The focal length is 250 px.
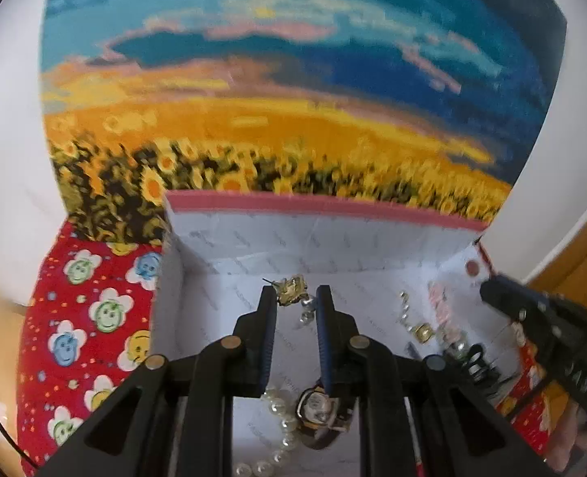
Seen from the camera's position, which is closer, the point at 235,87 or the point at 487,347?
the point at 235,87

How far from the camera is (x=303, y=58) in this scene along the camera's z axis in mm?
123

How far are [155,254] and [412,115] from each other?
0.791 feet

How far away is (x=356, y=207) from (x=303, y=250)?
58 millimetres

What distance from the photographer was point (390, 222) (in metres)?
0.175

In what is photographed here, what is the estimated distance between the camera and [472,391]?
0.051 metres

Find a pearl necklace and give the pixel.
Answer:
(282, 422)

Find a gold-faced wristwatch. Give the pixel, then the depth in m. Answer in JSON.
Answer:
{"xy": [319, 412], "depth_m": 0.140}

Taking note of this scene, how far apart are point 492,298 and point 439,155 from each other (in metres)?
0.128

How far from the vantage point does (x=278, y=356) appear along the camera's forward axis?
0.164 meters

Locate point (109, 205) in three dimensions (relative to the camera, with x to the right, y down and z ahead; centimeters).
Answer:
(-15.4, -2.7, 16.7)

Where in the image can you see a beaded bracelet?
(455, 341)

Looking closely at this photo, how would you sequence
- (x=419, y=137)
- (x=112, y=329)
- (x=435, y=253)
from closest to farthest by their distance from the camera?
(x=112, y=329)
(x=419, y=137)
(x=435, y=253)

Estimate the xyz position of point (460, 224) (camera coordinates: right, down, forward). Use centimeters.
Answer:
(14.7, -1.1, 18.4)

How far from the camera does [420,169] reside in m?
0.192

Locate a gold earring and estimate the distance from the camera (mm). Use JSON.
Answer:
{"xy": [292, 290], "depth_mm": 130}

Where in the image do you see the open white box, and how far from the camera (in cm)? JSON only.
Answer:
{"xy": [233, 243], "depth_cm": 17.4}

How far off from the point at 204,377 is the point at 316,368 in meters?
0.123

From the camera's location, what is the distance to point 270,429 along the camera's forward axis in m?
0.127

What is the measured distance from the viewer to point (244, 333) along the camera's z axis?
0.086m

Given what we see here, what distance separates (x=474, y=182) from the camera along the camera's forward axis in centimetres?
21.0

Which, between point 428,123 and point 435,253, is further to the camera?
point 435,253
